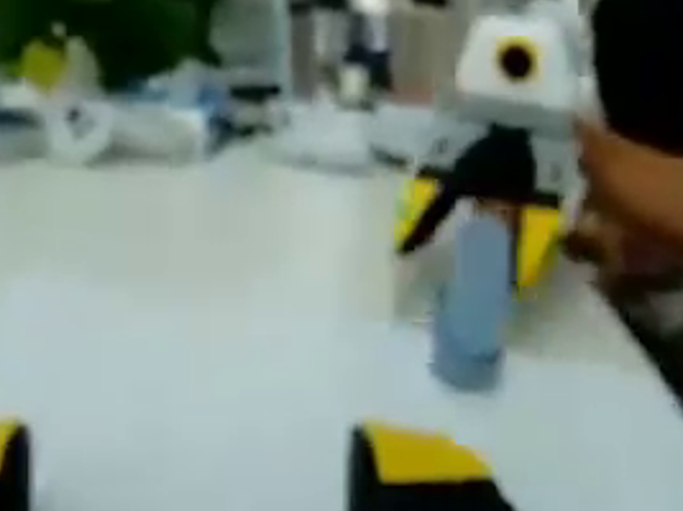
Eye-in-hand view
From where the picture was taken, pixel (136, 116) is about 476mm away.
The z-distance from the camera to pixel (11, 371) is 164mm.
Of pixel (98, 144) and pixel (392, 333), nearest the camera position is pixel (392, 333).
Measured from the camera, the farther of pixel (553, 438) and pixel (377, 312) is pixel (377, 312).
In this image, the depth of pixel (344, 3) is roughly 5742mm.
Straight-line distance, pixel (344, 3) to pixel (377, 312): 6175mm.
